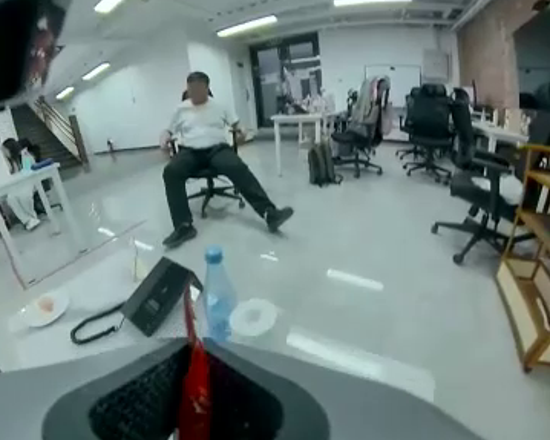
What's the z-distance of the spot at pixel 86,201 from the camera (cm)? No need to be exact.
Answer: About 258 centimetres
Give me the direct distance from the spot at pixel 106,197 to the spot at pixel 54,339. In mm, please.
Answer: About 3037 millimetres
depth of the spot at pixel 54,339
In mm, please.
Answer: About 359 millimetres
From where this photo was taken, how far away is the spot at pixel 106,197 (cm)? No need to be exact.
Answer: About 268 centimetres
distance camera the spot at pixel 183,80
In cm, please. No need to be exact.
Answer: About 381 centimetres
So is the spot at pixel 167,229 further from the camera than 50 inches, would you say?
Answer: Yes
